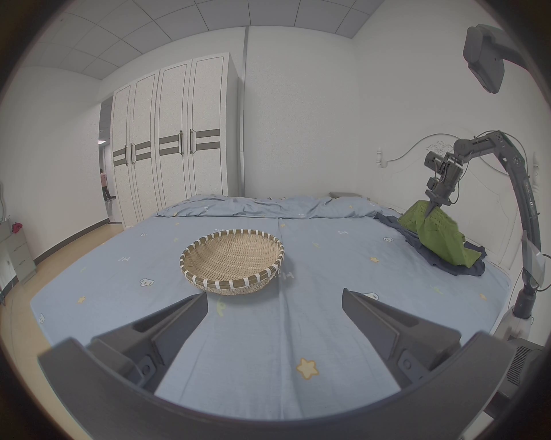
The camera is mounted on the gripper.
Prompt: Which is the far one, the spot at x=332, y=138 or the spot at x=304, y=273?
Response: The spot at x=332, y=138 is further away.

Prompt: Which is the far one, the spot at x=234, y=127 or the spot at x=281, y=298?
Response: The spot at x=234, y=127 is further away.

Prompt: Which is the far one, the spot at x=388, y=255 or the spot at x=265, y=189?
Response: The spot at x=265, y=189 is further away.

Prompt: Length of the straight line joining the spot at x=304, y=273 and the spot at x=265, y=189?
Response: Approximately 160.5 centimeters.

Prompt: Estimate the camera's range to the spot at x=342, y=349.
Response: Close to 19.8 centimeters.

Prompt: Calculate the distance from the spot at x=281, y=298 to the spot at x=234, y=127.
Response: Looks like 174.5 centimeters.

